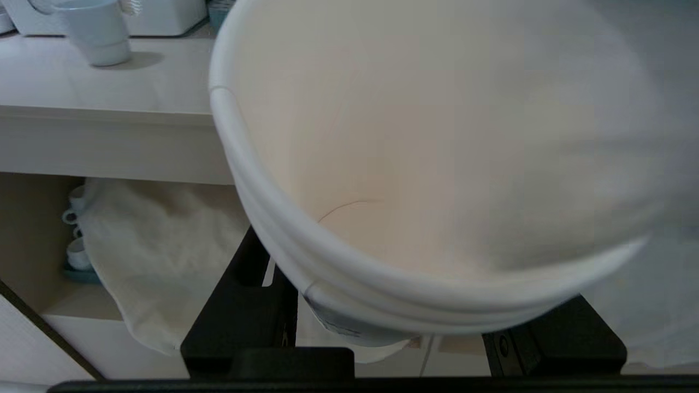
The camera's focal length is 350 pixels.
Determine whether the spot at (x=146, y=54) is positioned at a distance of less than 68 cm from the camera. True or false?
true
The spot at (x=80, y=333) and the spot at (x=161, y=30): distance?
68.7 cm
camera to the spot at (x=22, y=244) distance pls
71.1 cm
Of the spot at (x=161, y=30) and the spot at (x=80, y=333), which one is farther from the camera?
the spot at (x=80, y=333)
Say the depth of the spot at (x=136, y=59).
52.0 cm
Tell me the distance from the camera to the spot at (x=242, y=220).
67.4 cm
